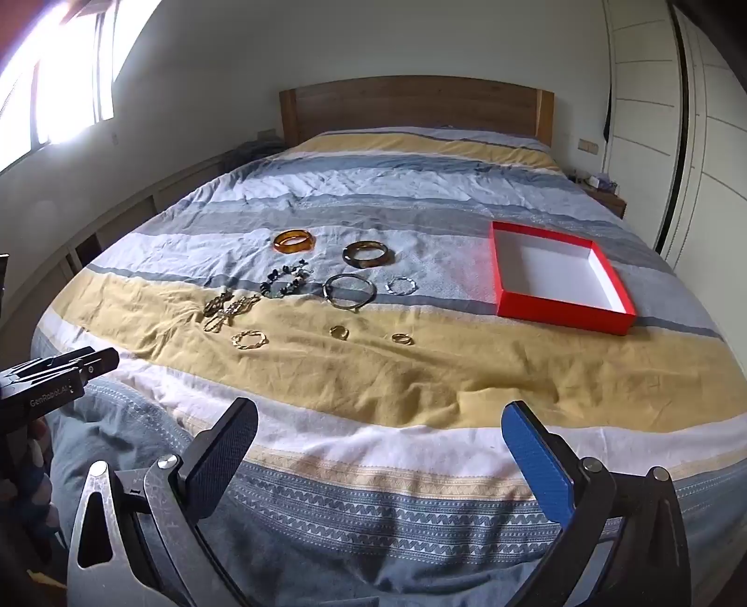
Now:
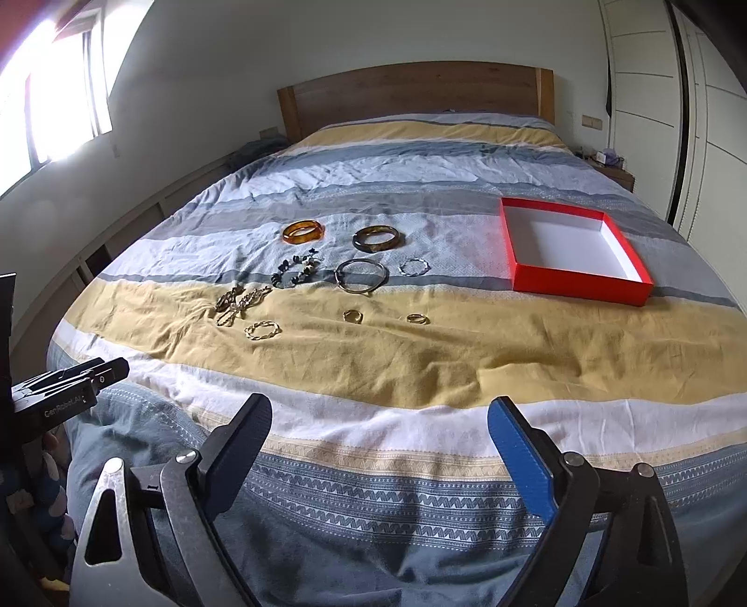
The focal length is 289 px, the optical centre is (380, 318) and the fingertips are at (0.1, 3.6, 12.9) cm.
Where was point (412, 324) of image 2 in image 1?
[396, 344]
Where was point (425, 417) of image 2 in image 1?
[405, 436]
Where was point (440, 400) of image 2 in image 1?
[420, 420]
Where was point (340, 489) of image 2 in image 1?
[321, 501]
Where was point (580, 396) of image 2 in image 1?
[556, 422]
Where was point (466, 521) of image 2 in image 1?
[441, 536]
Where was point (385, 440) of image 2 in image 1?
[366, 456]
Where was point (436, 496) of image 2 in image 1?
[413, 512]
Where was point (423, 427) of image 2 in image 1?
[403, 446]
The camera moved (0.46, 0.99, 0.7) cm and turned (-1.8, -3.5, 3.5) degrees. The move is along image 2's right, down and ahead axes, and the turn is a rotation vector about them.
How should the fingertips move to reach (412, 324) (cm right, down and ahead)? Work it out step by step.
Same point in image 1: (396, 344)
Lens distortion: small
With the camera's turn undone = (396, 344) rotated by (1.8, 3.5, -3.5) degrees = (415, 333)
Shift in y = 333 − 324 = 9 px, too small to triangulate
Depth ≈ 29.6 cm
Right of the camera = (x − centre x) × depth ÷ focal length = (412 − 380) × 29.6 ÷ 289 = 3.3 cm
Down from the camera = (y − centre y) × depth ÷ focal length = (324 − 318) × 29.6 ÷ 289 = 0.6 cm
From the fingertips = (right, down, depth) − fingertips = (3.3, 0.6, 29.6) − (0.1, 3.6, 12.9) = (3.2, -3.0, 16.7) cm
Between the fingers? no
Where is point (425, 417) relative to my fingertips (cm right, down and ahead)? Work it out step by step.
Same point in image 1: (405, 436)
Lens distortion: small
With the camera's turn undone = (405, 436) rotated by (1.8, 3.5, -3.5) degrees = (429, 424)
Shift in y = 424 − 417 = 7 px, too small to triangulate
Depth ≈ 21.3 cm
Right of the camera ≈ 3.5 cm
Down from the camera ≈ 7.7 cm
From the fingertips = (right, down, depth) − fingertips = (3.5, 7.7, 21.3) − (0.1, 3.6, 12.9) = (3.4, 4.1, 8.4) cm
Between the fingers? no
